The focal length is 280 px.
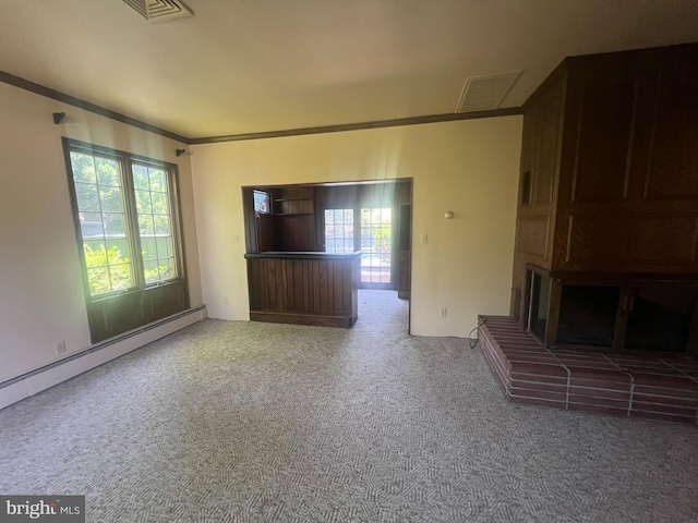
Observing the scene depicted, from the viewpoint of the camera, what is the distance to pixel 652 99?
207 cm

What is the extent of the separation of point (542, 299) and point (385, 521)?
2291mm

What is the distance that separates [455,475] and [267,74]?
10.4 ft

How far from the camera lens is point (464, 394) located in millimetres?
2414

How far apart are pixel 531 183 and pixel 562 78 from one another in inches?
35.4

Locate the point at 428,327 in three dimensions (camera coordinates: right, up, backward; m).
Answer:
(1.03, -0.86, -3.67)

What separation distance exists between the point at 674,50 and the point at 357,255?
11.0 feet

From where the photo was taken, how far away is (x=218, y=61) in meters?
2.16

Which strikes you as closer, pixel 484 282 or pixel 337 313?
pixel 484 282

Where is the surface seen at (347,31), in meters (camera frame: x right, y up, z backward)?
(-0.01, 1.51, -1.84)

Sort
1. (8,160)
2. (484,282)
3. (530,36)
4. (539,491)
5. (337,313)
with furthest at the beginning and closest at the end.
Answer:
(337,313)
(484,282)
(8,160)
(530,36)
(539,491)

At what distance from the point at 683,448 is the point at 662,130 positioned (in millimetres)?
2197

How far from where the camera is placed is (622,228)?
221 cm

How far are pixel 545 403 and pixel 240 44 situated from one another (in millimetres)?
3520

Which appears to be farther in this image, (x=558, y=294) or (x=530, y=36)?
(x=558, y=294)

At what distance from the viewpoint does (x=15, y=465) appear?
1.73m

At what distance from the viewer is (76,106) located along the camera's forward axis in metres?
2.76

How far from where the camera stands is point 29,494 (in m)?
1.55

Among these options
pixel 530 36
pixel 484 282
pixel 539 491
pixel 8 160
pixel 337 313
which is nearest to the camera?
pixel 539 491

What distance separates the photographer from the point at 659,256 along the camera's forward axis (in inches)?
85.9

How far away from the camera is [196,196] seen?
4.25 meters

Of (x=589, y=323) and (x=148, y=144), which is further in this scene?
(x=148, y=144)

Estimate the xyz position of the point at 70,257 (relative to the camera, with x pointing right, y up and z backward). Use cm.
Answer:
(-273, 4, -275)
